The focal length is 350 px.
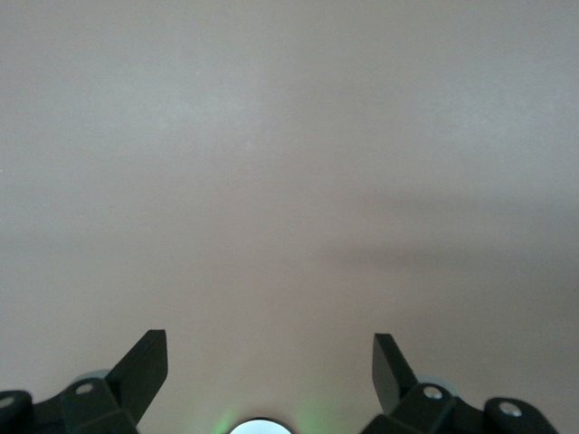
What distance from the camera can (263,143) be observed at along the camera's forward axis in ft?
1.88

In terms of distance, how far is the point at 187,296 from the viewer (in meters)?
0.63

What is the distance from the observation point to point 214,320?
0.64 meters

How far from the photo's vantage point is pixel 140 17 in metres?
0.54

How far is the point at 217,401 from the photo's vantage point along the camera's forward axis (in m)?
0.67

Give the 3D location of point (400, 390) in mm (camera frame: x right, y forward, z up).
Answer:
(36, 115, -56)

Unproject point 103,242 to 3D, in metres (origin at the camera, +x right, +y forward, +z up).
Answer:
(-0.333, 0.615, -0.039)

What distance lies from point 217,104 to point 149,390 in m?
0.50

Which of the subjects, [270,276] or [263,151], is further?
[270,276]

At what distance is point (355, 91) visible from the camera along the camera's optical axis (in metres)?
0.55

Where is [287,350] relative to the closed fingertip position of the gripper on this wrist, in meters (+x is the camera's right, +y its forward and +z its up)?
(0.001, 0.479, -0.176)

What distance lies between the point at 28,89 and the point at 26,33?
0.277 feet

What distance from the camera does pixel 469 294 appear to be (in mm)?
610

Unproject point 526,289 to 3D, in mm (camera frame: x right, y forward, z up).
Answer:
(409, 605, -120)

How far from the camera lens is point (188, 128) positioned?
0.57 m

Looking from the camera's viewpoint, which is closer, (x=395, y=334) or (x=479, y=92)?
(x=479, y=92)

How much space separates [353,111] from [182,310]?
0.46 metres

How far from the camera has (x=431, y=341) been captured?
0.63 meters

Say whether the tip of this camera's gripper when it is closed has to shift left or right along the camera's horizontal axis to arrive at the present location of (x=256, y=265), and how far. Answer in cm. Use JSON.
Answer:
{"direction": "left", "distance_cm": 5.2}

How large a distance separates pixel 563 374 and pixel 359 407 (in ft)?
1.22

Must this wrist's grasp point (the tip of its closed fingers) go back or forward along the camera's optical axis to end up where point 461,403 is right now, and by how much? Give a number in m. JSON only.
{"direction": "back", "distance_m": 0.056}

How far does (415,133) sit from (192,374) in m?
0.59

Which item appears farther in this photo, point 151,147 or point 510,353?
point 510,353

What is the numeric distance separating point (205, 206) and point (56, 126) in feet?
0.92

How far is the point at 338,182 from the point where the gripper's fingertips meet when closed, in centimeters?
44.4
